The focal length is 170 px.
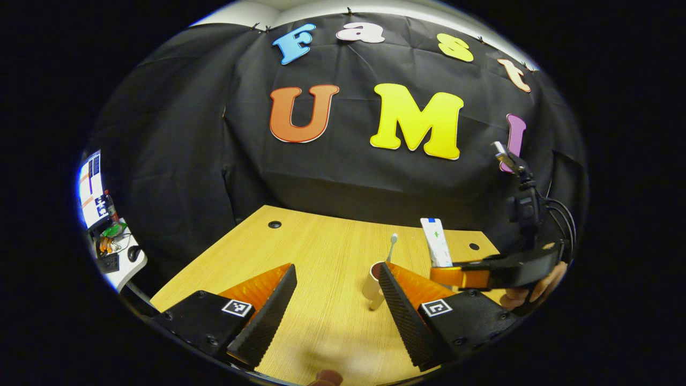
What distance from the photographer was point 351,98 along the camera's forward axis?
535 millimetres

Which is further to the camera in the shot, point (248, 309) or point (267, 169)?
point (267, 169)

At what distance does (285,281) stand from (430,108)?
0.677 m

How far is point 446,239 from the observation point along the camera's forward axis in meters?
0.558

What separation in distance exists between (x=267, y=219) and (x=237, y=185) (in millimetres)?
262

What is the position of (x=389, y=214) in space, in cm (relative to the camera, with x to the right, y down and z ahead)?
(19.1, 7.7, 65.2)

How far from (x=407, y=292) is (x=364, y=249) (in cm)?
43.5

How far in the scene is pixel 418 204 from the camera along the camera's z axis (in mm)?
614

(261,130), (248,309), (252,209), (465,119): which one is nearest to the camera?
(248,309)

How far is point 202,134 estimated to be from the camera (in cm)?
47.3

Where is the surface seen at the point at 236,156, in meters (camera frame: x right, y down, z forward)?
(-0.457, -0.201, 0.629)

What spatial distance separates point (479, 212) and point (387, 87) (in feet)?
2.263

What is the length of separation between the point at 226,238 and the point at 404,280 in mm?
543

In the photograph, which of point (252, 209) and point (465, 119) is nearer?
point (465, 119)

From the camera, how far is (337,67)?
501 mm

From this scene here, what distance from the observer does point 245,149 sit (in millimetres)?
610

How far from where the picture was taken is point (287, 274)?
0.122 meters

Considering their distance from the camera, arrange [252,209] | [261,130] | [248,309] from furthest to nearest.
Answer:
[252,209] > [261,130] > [248,309]

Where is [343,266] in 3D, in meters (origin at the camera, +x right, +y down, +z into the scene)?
(0.007, 0.215, 0.429)

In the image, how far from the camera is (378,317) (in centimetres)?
27.3

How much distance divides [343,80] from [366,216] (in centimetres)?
62.5

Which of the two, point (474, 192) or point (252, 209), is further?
point (252, 209)

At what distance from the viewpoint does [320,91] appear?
0.542 meters
